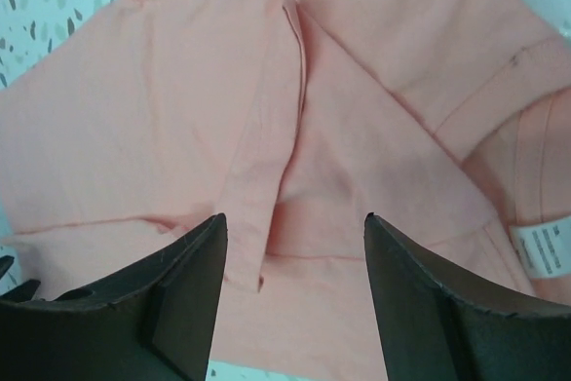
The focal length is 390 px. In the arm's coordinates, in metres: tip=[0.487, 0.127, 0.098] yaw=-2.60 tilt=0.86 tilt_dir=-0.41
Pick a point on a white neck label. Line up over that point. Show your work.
White neck label: pixel (558, 244)
Going straight down, the gripper lands at: (379, 184)
Offset right in the picture ≈ 0.089 m
Offset up in the picture ≈ -0.017 m
Picture right, in the arm's axes = (cos(yaw), sin(yaw)) = (cos(-2.60), sin(-2.60)) = (-0.857, -0.516)
Picture up, in the arm's axes = (-sin(yaw), cos(yaw)) = (0.516, -0.857)
Move = offset right · picture right + offset up · picture up = 0.089 · (-0.857, -0.516) + (-0.017) · (0.516, -0.857) = (-0.085, -0.031) m
Target = tip + move = (0.487, 0.127) + (-0.085, -0.031) = (0.402, 0.096) m
Length of the move = √((-0.085)² + (-0.031)²) = 0.090 m
Lined up before moving (within 0.02 m)? 0.090 ≥ 0.02, so no
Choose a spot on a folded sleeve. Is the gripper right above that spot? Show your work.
Folded sleeve: pixel (300, 133)
Going straight down, the gripper lands at: (379, 184)
Offset right in the picture ≈ -0.052 m
Offset up in the picture ≈ 0.026 m
Picture right, in the arm's axes = (cos(yaw), sin(yaw)) = (cos(-2.60), sin(-2.60)) = (-0.857, -0.516)
Picture up, in the arm's axes = (-sin(yaw), cos(yaw)) = (0.516, -0.857)
Move = offset right · picture right + offset up · picture up = -0.052 · (-0.857, -0.516) + 0.026 · (0.516, -0.857) = (0.058, 0.005) m
Target = tip + move = (0.487, 0.127) + (0.058, 0.005) = (0.545, 0.132) m
Length of the move = √(0.058² + 0.005²) = 0.058 m
Lined up (within 0.02 m)? 0.058 ≥ 0.02, so no
